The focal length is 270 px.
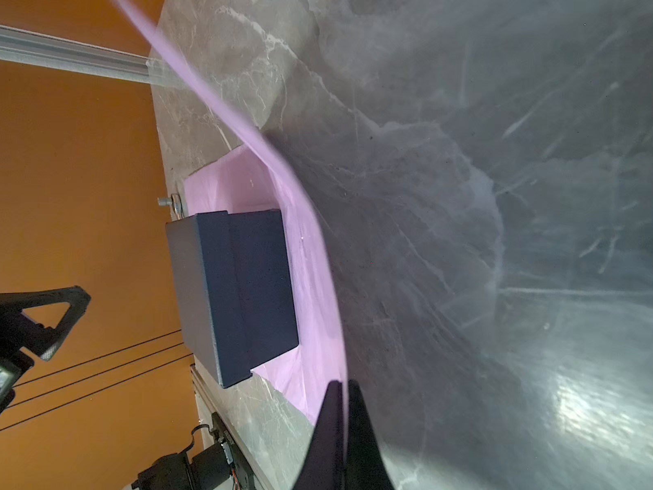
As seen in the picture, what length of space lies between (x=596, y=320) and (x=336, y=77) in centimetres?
17.9

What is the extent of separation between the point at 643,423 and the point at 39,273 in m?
0.868

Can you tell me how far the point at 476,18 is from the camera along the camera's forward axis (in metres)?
0.108

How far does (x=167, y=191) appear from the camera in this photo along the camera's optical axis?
715 millimetres

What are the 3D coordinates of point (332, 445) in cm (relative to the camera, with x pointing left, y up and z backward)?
(-0.2, -4.5, -6.7)

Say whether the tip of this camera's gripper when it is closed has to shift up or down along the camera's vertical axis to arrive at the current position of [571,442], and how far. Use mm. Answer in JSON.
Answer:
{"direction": "down", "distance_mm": 26}

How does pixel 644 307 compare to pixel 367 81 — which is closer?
pixel 644 307

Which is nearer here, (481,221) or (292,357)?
(481,221)

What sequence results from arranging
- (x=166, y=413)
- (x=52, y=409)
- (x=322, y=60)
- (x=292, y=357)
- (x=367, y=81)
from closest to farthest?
(x=367, y=81) < (x=322, y=60) < (x=292, y=357) < (x=52, y=409) < (x=166, y=413)

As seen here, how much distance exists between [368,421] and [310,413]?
0.737ft

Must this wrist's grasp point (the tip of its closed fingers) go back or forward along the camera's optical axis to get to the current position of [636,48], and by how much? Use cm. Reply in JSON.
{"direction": "back", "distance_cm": 1.9}

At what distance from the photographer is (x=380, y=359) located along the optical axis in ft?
0.612

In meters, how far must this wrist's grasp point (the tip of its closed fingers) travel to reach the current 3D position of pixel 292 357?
0.206

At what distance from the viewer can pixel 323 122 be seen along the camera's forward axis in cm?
19.4

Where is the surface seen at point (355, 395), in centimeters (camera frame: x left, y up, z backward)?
(-0.9, -4.3, -8.6)

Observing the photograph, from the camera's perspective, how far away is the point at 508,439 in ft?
0.415

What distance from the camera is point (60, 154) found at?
609 millimetres

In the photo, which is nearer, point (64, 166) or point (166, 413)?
point (64, 166)

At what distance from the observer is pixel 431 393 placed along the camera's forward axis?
0.516 ft

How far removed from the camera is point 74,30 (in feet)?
1.821

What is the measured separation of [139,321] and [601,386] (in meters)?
0.839

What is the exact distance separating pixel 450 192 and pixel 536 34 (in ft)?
0.204

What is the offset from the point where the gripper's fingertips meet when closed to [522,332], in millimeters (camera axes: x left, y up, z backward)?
(-80, 13, -19)

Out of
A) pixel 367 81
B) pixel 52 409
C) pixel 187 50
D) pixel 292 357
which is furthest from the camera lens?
pixel 52 409

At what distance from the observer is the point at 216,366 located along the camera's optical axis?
0.230m

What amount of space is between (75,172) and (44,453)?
57.5cm

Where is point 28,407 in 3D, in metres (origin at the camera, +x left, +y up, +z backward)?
(0.621, -0.319, -0.624)
